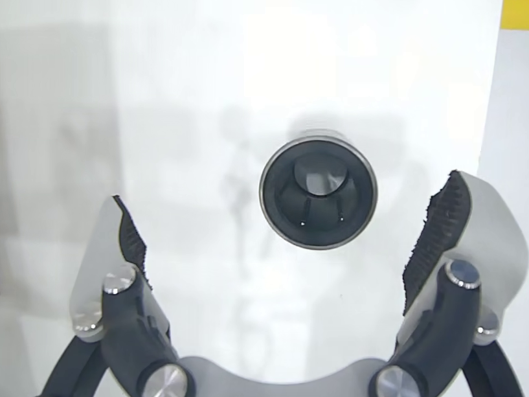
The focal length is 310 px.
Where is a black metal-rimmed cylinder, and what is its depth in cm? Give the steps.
Position in the image: (318, 202)
Edges: (277, 152), (359, 234)
Apparent size = sqrt((359 - 277)^2 + (234 - 152)^2) = 116 px
Real size ≈ 4.9 cm
Depth = focal length * real size / apparent size = 310 * 4.9 / 116 = 13.1 cm
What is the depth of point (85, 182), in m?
0.223
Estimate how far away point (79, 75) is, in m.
0.207
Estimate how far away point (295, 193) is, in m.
0.137
